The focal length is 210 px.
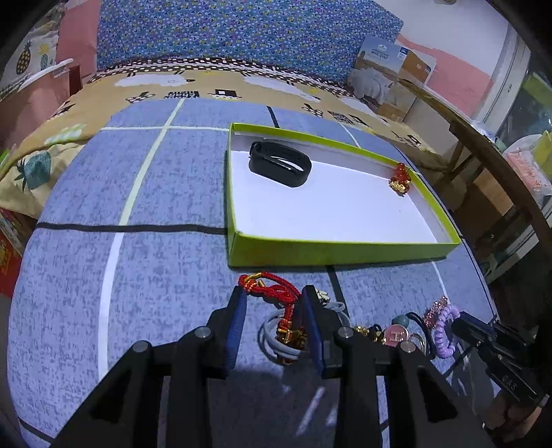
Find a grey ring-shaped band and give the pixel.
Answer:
(276,339)

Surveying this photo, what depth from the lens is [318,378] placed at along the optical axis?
0.10m

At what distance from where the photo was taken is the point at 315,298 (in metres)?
0.10

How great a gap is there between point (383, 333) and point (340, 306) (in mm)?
44

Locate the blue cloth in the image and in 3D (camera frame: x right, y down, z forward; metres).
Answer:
(138, 269), at (-0.086, 0.021, 0.115)

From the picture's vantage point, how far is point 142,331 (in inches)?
3.72

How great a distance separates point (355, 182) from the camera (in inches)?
9.74

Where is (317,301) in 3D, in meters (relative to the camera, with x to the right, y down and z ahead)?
(0.022, 0.032, 0.102)

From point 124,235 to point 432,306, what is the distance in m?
0.28

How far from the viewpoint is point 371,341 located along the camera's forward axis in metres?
0.07

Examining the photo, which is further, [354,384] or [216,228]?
[216,228]

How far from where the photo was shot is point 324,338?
7.6cm

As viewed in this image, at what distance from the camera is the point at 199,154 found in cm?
20.3

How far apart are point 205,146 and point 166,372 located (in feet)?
0.71

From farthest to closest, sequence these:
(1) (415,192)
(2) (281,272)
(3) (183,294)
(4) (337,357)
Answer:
(1) (415,192)
(2) (281,272)
(3) (183,294)
(4) (337,357)

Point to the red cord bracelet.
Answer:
[273, 293]

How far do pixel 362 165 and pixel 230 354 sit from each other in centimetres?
28.0

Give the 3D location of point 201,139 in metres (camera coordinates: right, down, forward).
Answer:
(-0.084, -0.114, 0.221)

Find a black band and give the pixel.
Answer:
[279, 168]

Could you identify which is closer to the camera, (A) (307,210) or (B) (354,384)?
(B) (354,384)

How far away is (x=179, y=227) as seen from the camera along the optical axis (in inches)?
5.64
